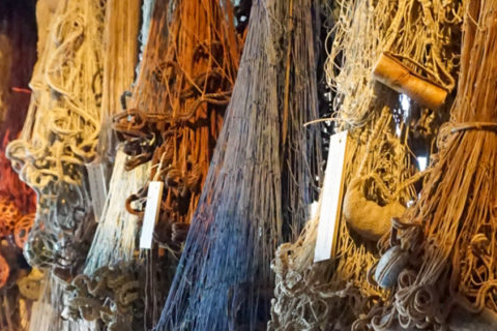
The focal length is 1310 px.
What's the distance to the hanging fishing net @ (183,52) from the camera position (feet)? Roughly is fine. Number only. 8
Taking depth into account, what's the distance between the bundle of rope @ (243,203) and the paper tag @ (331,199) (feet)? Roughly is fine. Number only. 1
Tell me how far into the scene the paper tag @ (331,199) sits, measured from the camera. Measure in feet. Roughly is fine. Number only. 6
